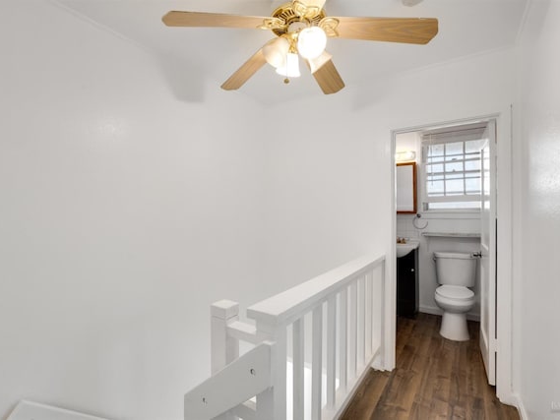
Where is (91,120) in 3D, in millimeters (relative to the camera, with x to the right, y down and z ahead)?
(-1017, -481, 1512)

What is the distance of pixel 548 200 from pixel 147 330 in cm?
213

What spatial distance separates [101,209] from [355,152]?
1876 mm

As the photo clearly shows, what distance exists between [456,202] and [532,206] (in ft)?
6.59

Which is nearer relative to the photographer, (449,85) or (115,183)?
(115,183)

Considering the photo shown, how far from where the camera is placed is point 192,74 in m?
2.09

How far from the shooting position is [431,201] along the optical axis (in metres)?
3.45

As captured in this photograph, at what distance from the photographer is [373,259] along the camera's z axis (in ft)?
6.71

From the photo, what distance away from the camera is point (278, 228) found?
2823 mm

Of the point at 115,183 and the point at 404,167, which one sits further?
the point at 404,167

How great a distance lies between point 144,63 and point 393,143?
185 cm

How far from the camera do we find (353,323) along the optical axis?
1.80 metres

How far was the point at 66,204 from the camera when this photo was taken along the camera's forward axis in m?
1.42

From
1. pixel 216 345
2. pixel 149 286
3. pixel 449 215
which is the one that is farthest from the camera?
pixel 449 215

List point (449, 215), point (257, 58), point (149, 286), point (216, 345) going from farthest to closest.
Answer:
point (449, 215) > point (149, 286) > point (257, 58) > point (216, 345)

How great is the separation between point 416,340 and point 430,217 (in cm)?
142

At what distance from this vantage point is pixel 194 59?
1.97 metres

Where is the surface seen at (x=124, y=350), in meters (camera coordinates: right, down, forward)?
(-0.91, 0.82, 1.64)

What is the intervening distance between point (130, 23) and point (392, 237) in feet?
7.24

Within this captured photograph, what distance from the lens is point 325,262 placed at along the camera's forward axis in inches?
101

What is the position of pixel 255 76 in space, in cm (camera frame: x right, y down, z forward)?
(-19, -104, 223)

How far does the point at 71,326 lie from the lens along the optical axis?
142 cm

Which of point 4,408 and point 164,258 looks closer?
point 4,408
